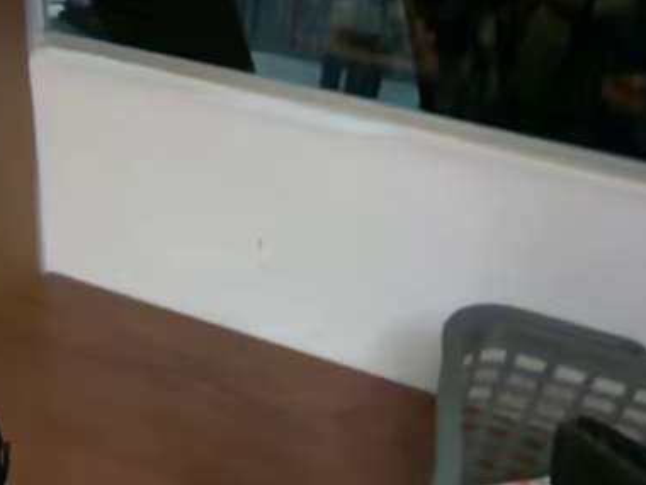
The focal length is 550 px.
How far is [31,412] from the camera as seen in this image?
0.650 metres

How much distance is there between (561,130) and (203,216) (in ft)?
1.643

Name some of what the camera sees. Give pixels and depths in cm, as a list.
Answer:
- white wall (293, 233): 75.0 cm

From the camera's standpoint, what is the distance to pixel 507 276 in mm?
709

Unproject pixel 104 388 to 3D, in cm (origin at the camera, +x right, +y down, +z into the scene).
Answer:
(-28.8, 19.2, 70.2)

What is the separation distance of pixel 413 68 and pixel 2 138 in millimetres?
547

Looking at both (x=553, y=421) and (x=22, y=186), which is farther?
(x=22, y=186)

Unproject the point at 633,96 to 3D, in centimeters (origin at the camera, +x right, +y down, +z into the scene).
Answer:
(39.1, -18.5, 72.9)

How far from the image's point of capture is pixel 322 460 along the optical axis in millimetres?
675

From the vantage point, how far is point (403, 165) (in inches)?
26.67

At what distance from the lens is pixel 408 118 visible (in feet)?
2.241

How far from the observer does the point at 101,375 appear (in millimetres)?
720

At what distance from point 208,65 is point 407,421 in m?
0.550

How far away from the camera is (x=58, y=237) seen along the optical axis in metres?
0.849

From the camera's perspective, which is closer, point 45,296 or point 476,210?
point 476,210

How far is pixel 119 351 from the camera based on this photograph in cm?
76.6

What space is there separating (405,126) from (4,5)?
50.5cm

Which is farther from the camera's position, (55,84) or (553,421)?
(55,84)
